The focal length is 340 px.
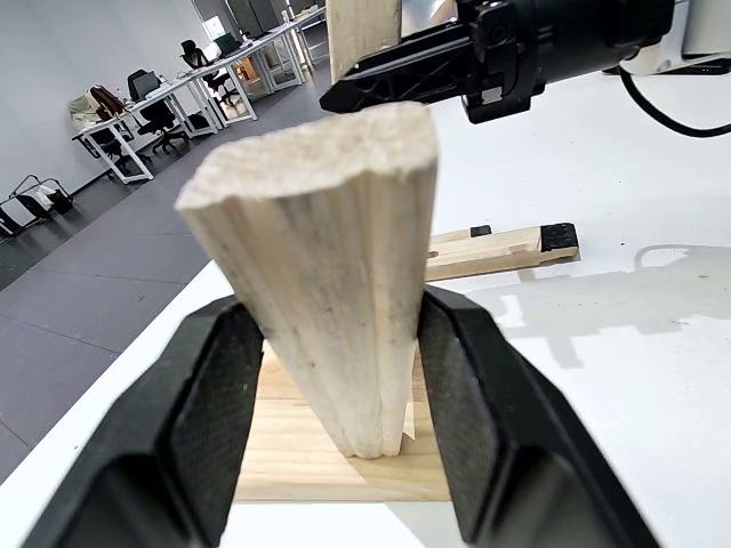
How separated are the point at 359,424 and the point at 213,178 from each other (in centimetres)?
11.6

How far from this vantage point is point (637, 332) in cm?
23.1

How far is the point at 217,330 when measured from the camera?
7.1 cm

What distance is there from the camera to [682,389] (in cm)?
19.7

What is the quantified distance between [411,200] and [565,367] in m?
0.219

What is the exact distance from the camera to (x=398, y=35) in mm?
179

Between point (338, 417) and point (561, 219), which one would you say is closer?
point (338, 417)

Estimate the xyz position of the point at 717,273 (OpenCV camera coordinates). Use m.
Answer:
(0.250, -0.012, 0.242)

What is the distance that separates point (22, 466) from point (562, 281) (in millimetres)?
519

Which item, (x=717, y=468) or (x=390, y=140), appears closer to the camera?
(x=390, y=140)

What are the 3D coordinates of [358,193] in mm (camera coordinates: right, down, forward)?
(-1, -18, 64)

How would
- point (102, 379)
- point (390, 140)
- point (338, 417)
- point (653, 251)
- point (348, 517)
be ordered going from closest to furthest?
point (390, 140) → point (338, 417) → point (348, 517) → point (653, 251) → point (102, 379)

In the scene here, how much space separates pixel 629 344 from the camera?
8.93 inches

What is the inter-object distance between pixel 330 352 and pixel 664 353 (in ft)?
0.756

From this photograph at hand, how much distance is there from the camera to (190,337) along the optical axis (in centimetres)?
6.9

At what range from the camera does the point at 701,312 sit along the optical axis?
0.741 feet

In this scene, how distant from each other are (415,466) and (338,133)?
0.600 feet

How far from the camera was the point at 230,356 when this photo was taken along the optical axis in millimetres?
73

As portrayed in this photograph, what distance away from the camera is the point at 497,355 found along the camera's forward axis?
0.063m

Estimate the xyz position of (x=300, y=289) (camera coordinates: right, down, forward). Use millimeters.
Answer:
(-14, 0, 78)

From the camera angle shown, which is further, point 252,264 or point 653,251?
point 653,251

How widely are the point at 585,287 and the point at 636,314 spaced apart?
39mm

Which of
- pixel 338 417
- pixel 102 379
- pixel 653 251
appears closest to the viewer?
pixel 338 417
